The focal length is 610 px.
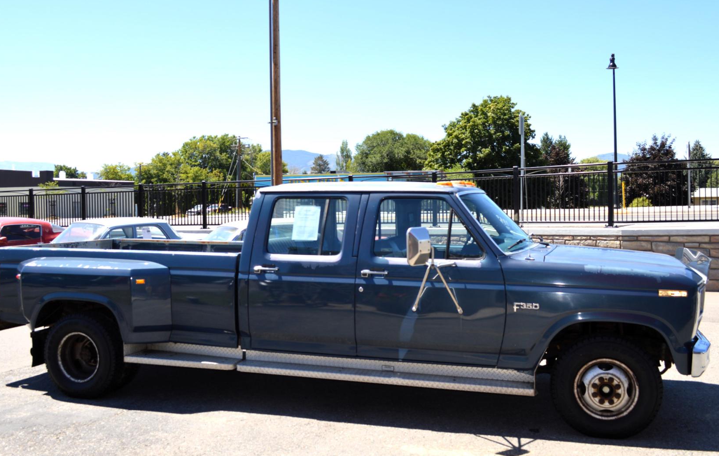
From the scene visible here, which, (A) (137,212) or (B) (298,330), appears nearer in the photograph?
(B) (298,330)

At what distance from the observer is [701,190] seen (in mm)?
15358

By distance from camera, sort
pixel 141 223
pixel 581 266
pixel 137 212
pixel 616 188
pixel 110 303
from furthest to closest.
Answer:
pixel 137 212 → pixel 616 188 → pixel 141 223 → pixel 110 303 → pixel 581 266

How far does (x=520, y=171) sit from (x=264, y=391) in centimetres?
1036

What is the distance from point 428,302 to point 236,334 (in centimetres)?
176

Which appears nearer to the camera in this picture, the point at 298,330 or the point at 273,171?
the point at 298,330

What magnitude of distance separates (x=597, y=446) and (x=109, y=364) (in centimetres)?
425

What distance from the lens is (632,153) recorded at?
40.4 metres

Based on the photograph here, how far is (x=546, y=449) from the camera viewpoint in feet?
15.0

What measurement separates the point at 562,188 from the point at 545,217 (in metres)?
0.74

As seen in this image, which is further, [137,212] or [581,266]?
[137,212]

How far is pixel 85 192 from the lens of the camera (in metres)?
20.3

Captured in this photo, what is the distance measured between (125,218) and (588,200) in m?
9.43

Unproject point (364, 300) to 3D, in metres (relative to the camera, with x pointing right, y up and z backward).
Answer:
(0.04, -0.60, -5.08)

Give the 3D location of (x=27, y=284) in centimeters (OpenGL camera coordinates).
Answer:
(-314, -54, -579)

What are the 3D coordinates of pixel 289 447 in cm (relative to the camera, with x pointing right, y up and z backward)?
(-53, -166, -463)

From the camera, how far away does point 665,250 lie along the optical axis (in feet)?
38.9

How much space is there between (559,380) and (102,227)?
831 centimetres

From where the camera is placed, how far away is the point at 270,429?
504 centimetres

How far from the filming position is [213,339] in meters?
5.51

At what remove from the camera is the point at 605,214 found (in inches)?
511

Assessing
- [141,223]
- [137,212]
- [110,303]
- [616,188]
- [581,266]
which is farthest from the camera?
[137,212]

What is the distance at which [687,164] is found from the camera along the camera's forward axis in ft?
45.1
